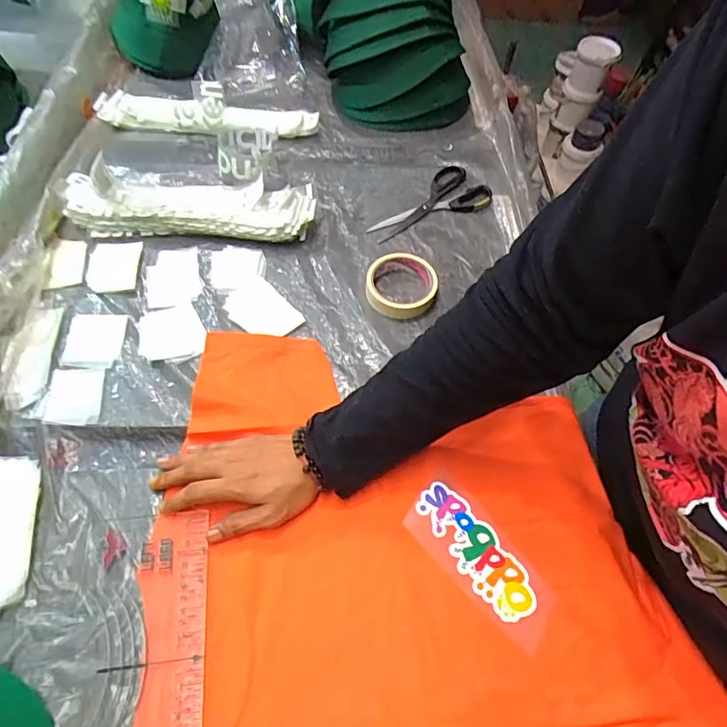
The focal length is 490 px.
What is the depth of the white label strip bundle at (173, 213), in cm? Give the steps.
Opposite edges: (64, 203), (313, 221)
Physical size ≈ 35.1 cm
Apparent size = √((313 − 64)² + (221 − 203)²) = 250 px
Depth = focal length × physical size / apparent size = 490 × 35.1 / 250 = 68.8 cm
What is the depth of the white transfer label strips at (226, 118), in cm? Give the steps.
Opposite edges: (93, 107), (319, 125)
Physical size ≈ 36.5 cm
Apparent size = √((319 − 93)² + (125 − 107)²) = 227 px
Depth = focal length × physical size / apparent size = 490 × 36.5 / 227 = 78.8 cm
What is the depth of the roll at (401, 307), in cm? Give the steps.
Opposite edges: (365, 286), (438, 286)
Physical size ≈ 9.6 cm
Apparent size = 438 − 365 = 73 px
Depth = focal length × physical size / apparent size = 490 × 9.6 / 73 = 64.4 cm
